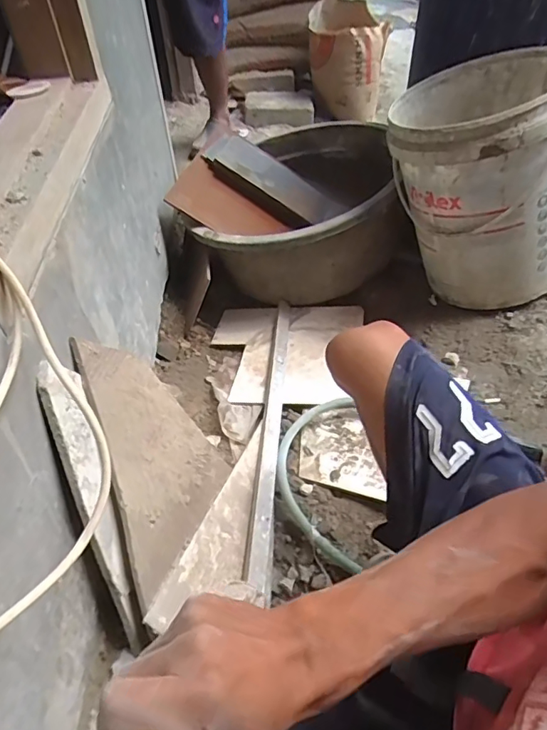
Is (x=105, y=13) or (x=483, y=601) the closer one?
(x=483, y=601)

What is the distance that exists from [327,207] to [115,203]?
2.183 ft

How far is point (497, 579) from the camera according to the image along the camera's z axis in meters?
0.312

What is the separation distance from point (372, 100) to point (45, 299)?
5.991 ft

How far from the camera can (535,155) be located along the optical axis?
771 millimetres

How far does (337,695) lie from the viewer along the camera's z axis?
0.892 ft

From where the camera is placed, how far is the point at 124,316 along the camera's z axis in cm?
78.2

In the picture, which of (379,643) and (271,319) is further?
(271,319)

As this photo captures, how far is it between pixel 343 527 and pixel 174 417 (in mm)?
299

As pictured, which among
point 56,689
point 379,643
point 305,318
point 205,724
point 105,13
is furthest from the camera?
point 305,318

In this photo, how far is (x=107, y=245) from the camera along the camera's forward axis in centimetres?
71.5

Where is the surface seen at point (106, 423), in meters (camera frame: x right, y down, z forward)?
(-0.189, 0.066, 0.580)

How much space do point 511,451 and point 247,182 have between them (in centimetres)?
85.4

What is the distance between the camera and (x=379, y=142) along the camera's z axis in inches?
47.16

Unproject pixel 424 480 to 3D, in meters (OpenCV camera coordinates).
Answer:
(0.148, 0.113, 0.501)

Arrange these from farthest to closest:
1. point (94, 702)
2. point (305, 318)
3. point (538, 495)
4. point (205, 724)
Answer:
point (305, 318), point (94, 702), point (538, 495), point (205, 724)

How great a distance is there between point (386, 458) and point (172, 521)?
28.6 centimetres

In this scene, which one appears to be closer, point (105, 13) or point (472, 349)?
point (105, 13)

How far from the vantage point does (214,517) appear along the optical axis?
699 mm

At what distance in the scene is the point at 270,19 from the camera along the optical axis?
184.5 centimetres

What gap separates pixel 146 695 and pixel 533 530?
0.803 ft

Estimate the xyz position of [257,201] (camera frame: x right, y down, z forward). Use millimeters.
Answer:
(-36, -368, 1154)

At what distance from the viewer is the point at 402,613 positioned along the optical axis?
299 mm
